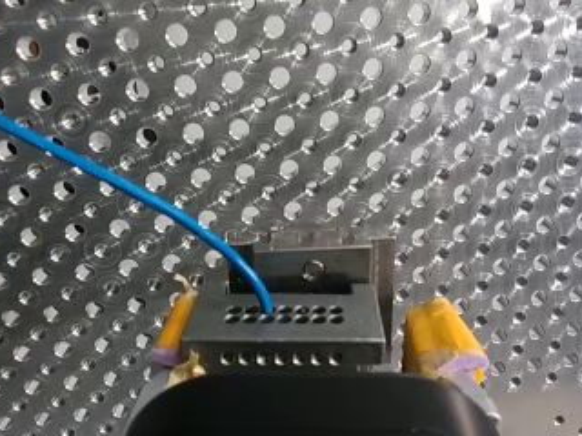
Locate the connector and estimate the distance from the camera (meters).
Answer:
(284, 336), 0.114 meters

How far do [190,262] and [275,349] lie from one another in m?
0.155

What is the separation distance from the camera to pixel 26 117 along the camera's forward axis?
236 mm

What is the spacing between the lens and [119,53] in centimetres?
22.5

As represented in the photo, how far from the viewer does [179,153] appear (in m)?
0.241

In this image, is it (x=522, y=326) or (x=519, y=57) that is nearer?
(x=519, y=57)

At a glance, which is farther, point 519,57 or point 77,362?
point 77,362

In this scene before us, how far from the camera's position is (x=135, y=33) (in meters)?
0.223

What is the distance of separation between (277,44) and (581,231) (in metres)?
0.170

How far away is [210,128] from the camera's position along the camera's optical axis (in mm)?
237

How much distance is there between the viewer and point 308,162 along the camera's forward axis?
0.244 meters

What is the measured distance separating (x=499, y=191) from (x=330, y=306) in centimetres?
16.3

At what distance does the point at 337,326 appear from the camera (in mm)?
115

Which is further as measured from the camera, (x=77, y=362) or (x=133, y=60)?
(x=77, y=362)

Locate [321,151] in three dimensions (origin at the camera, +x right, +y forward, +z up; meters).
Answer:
(0.013, 0.243, 0.029)

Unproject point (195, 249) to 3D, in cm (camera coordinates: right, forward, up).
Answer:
(-4.5, 25.8, -1.5)

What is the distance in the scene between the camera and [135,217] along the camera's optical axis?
0.252 m

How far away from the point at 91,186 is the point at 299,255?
155 mm
